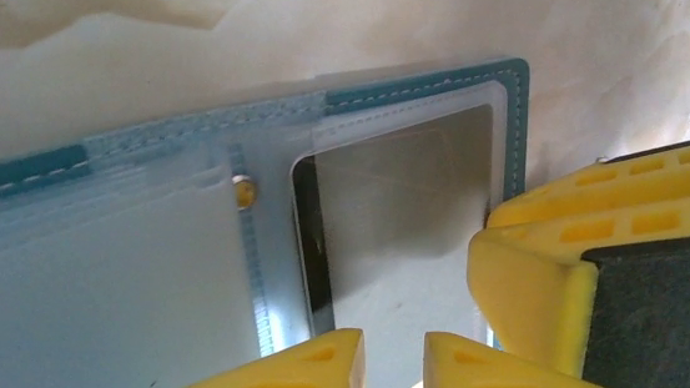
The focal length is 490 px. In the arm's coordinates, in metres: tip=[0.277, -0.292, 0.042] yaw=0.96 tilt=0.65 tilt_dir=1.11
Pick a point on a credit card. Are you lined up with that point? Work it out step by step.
Credit card: pixel (399, 196)
Spot straight below the gripper: (330, 293)
Offset right in the picture: about 0.020 m
Offset up in the picture: about 0.019 m
Picture right, in the arm's axes = (cos(yaw), sin(yaw)) = (cos(0.96), sin(0.96)) = (0.574, 0.819)
Picture up, in the arm's axes = (-sin(yaw), cos(yaw)) = (-0.819, 0.574)
Move = offset right * picture right + offset up * picture up = 0.020 * (0.574, 0.819) + 0.019 * (-0.819, 0.574) = (-0.004, 0.027) m
Goal = tip + move = (0.277, -0.292) + (-0.004, 0.027) = (0.273, -0.265) m
Length of the move = sqrt((-0.004)^2 + 0.027^2) = 0.027 m
Lined up (within 0.02 m)? 0.027 >= 0.02, so no
